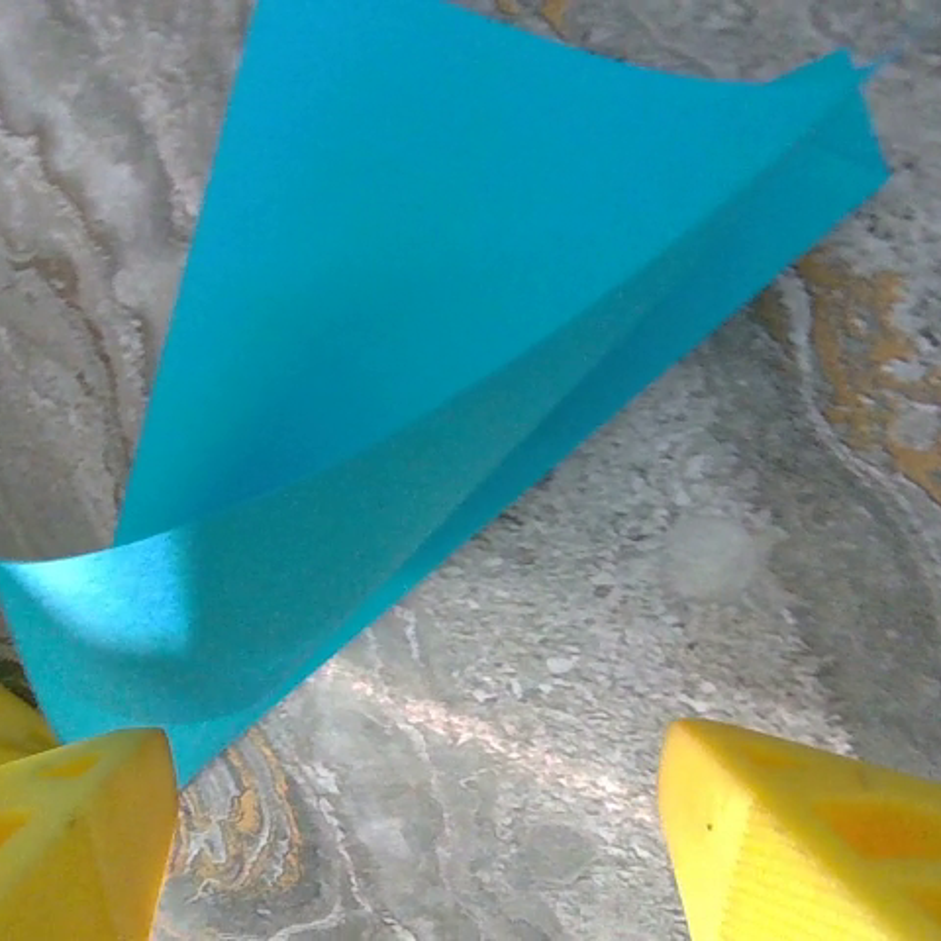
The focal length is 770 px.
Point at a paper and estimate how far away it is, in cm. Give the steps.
Pixel: (445, 332)
Edges: (223, 122), (533, 483)
Size in pixels = √((533 - 223)² + (483 - 122)²) = 476 px
Actual size ≈ 7.0 cm
Distance from the camera = focal length · actual size / size in pixels = 770 · 7.0 / 476 = 11.3 cm
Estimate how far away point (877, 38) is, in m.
0.084
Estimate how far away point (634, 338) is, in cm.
9.8
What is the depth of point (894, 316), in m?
0.089
